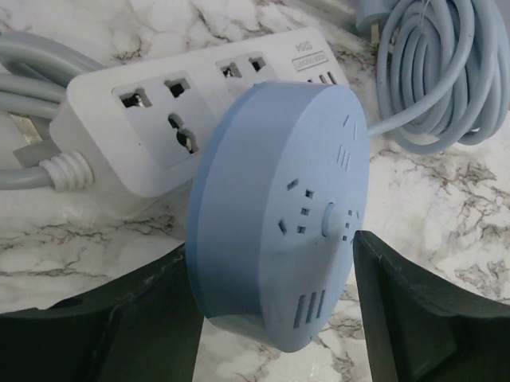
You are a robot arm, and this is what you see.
Suppose the wrist-camera picture is spun 180 degrees. Of the round blue socket or the white power strip, which ends up closer to the image's top?
Answer:
the round blue socket
Sweeping right in the camera image, does the gripper travel away from or toward the white power strip?
Answer:
away from
Someone faces the lens and wants the round blue socket. Starting from the white power strip, which way should they reach, their right or left?
Answer:
left
